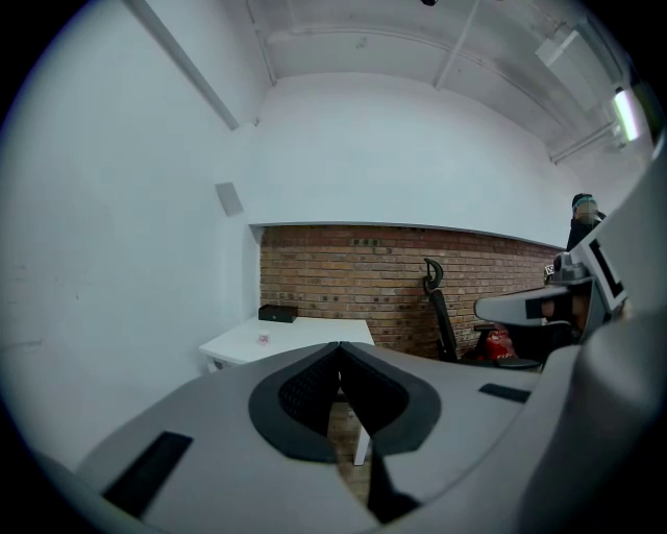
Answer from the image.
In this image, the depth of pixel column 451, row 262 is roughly 106.2 cm.
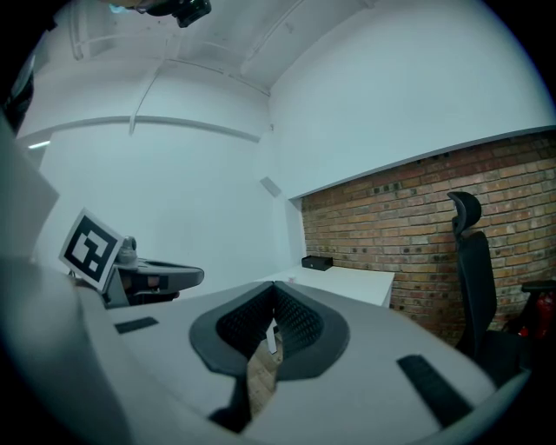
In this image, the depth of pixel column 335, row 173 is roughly 84.6 cm.
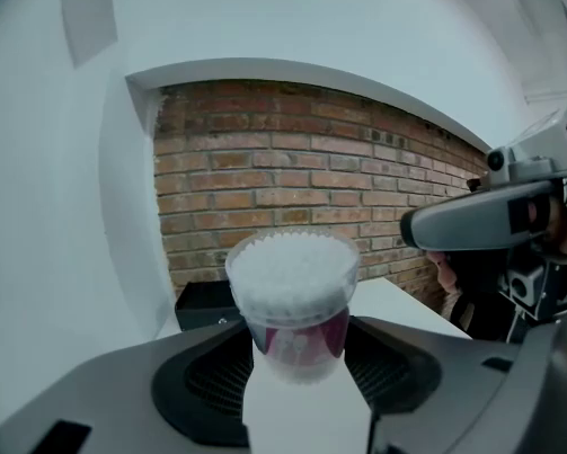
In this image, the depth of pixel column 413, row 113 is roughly 47.8 cm.
